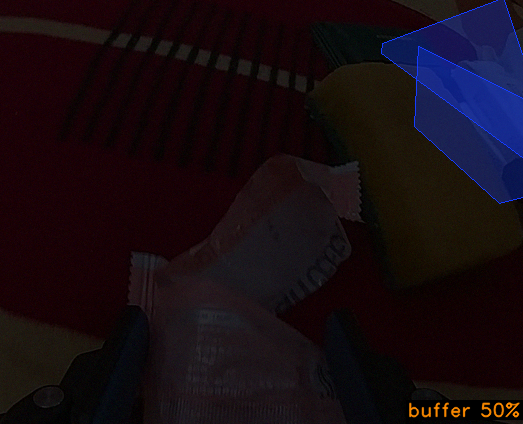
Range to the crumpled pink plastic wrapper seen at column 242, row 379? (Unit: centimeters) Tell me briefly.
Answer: I'd say 10.6 cm.
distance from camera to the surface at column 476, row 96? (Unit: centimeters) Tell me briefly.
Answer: The depth is 19.5 cm.
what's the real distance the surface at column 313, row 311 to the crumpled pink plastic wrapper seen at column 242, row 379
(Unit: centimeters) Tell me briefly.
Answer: Estimated: 4.4 cm.
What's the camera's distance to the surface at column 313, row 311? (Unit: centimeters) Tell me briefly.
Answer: Its depth is about 14.3 cm.
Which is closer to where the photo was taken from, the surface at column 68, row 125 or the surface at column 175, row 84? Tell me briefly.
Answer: The surface at column 68, row 125 is closest.
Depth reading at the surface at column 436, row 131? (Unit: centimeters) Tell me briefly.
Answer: It's about 16.5 cm away.
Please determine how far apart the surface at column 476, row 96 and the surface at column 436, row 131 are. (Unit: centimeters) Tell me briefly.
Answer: That's roughly 5.6 cm.
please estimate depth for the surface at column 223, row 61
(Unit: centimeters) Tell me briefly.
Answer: Somewhere near 18.9 cm.
